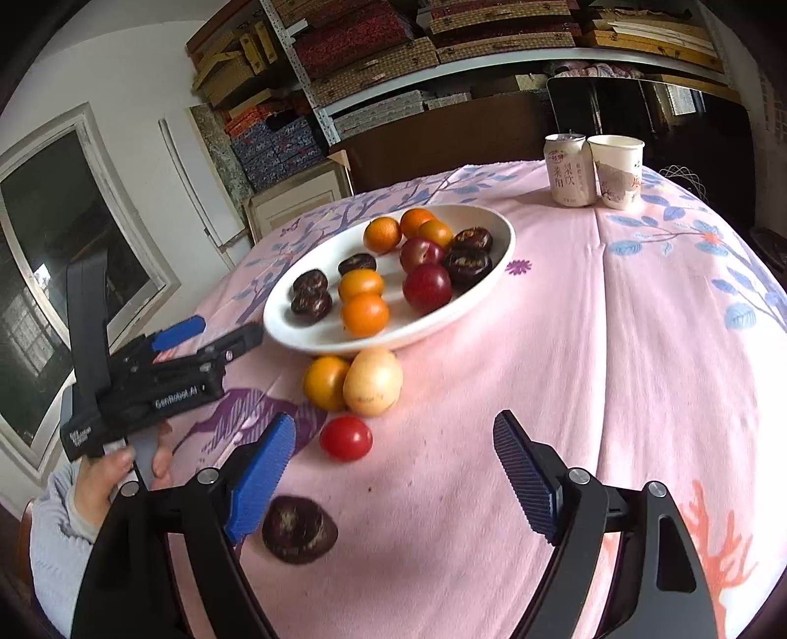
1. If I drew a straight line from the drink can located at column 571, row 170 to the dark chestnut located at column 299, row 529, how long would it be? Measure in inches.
16.5 inches
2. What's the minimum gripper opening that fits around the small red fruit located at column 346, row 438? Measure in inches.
1.1 inches
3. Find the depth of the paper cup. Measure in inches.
9.2 inches
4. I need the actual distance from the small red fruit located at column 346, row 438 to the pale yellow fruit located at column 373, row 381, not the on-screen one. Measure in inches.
1.4 inches
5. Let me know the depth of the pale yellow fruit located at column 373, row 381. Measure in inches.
6.9 inches
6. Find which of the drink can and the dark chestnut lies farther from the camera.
The drink can
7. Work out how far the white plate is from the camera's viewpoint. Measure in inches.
10.6 inches
